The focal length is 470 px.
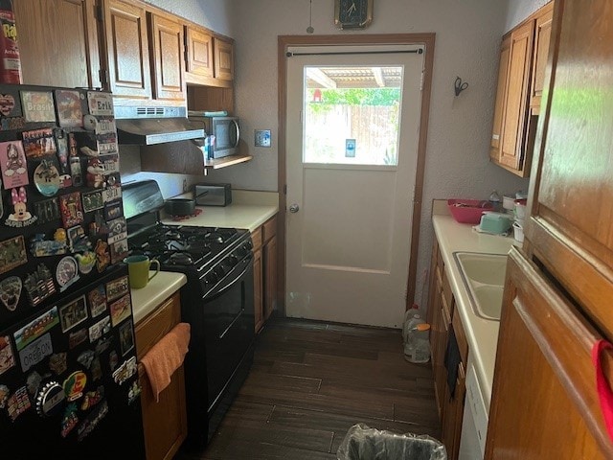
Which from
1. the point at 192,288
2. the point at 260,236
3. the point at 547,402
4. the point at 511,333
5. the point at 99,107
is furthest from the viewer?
the point at 260,236

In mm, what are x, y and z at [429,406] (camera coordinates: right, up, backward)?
(701, -1007, -2688)

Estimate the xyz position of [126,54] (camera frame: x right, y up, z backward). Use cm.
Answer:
(-78, 77, -206)

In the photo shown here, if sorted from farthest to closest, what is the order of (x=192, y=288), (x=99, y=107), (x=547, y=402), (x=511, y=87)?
(x=511, y=87)
(x=192, y=288)
(x=99, y=107)
(x=547, y=402)

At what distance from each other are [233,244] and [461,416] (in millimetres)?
1428

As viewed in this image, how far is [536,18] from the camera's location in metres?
2.16

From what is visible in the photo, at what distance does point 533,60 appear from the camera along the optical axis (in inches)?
86.0

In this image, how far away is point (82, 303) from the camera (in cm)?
132

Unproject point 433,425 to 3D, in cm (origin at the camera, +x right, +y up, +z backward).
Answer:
(68, -105, -254)

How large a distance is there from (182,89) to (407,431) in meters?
2.20

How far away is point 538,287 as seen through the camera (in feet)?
2.29

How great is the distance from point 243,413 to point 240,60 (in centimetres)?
236

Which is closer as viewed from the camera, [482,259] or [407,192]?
[482,259]

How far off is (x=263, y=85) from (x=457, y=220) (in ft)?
5.41

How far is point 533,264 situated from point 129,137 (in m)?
1.77

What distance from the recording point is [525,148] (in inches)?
88.2

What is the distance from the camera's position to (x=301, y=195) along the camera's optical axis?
139 inches

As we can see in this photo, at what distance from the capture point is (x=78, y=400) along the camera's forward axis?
4.41ft

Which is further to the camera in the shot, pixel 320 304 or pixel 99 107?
pixel 320 304

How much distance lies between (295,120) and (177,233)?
124 centimetres

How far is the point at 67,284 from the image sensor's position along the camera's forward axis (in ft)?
4.11

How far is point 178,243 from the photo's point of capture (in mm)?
2510

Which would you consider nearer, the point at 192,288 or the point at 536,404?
the point at 536,404
